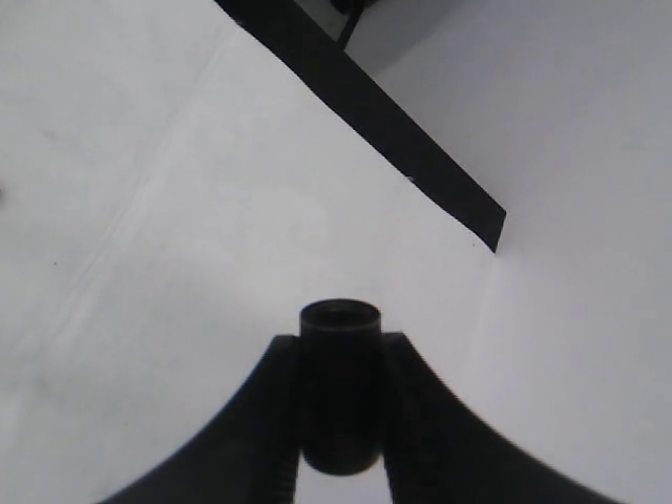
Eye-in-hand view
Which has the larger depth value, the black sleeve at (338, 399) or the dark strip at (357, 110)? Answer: the dark strip
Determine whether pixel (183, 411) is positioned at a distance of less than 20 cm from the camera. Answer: nope
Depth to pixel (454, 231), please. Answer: around 56.4 cm
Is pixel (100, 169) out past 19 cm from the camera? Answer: yep
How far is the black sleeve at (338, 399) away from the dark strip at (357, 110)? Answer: around 41.1 cm
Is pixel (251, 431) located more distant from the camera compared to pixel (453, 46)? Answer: nope
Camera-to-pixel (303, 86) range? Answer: around 45.4 cm
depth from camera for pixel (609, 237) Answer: around 51.5 cm
